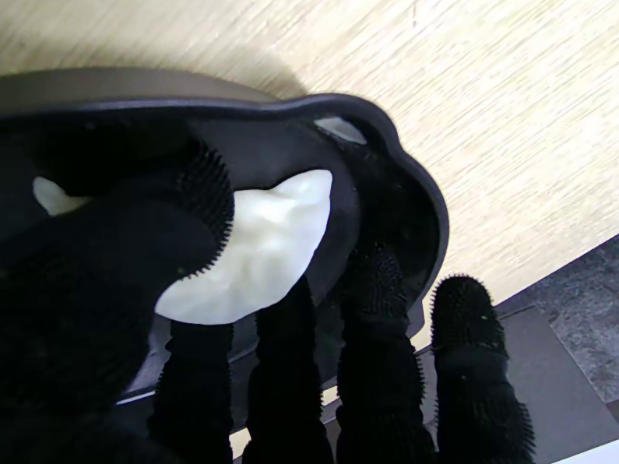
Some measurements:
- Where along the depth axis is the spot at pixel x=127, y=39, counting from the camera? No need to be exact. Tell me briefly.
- Around 8 cm.
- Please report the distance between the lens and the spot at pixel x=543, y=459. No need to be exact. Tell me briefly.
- The camera is 35 cm from the spot at pixel x=543, y=459.
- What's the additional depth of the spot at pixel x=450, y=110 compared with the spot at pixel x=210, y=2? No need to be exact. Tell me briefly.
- Roughly 7 cm.
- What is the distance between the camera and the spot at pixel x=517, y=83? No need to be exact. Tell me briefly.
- Estimated at 16 cm.
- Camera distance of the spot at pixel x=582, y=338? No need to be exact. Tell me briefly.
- Around 39 cm.
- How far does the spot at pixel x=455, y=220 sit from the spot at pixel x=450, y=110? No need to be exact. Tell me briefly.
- Around 9 cm, point to point.
